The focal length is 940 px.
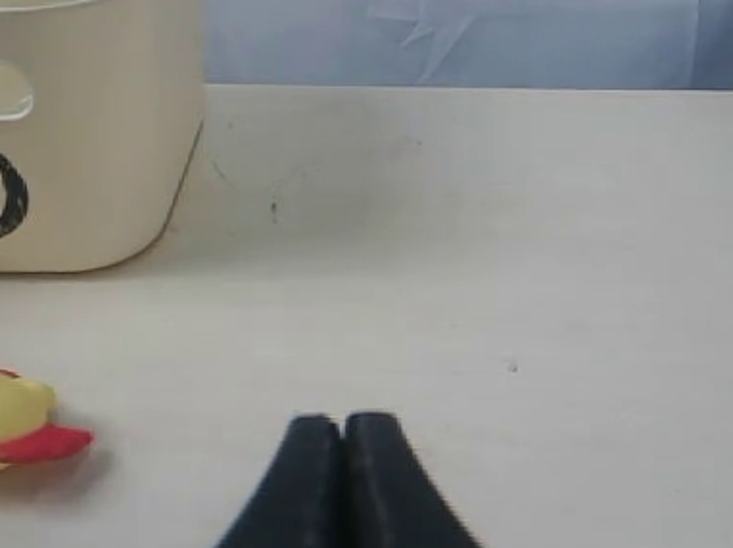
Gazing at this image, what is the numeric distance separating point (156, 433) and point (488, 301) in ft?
0.57

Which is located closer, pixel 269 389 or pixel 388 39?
pixel 269 389

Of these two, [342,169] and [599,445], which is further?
[342,169]

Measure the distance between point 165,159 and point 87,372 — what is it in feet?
0.44

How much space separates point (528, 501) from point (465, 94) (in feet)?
1.23

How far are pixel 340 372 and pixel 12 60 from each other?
197 millimetres

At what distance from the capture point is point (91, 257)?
0.48 metres

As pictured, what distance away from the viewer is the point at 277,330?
448mm

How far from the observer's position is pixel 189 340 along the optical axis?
1.453 feet

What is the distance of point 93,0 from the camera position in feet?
1.31

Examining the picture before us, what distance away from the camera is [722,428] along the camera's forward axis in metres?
0.40

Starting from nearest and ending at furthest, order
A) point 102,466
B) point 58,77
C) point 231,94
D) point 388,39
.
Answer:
point 102,466 < point 58,77 < point 231,94 < point 388,39

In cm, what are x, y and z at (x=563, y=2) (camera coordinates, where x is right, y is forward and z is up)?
(16.1, 77.1, 22.2)

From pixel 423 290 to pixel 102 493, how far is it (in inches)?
7.30

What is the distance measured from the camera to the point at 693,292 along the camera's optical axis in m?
0.48

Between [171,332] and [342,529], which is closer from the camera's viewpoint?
[342,529]

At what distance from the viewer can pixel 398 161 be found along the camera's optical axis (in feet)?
1.93

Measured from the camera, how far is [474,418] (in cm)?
39.9

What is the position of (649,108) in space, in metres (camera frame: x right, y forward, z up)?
(0.194, 0.652, 0.114)

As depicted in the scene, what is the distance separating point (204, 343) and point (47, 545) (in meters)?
0.12

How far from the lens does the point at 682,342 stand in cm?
44.3

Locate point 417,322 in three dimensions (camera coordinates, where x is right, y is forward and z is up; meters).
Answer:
(0.024, 0.453, -0.023)

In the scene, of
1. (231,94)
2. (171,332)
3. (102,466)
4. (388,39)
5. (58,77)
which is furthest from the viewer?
(388,39)
